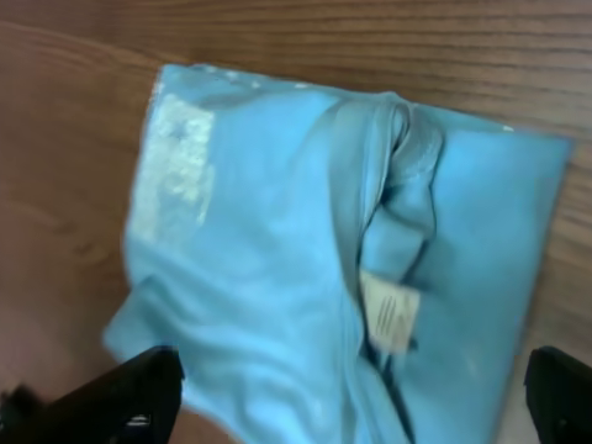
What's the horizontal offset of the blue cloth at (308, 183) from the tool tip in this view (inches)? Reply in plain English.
The side-to-side move that centers the gripper on the blue cloth at (308, 183) is 0.9 in left.

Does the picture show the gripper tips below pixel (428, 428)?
No.

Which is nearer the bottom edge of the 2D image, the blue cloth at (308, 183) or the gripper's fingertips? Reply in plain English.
The gripper's fingertips are nearer the bottom of the 2D image than the blue cloth at (308, 183).

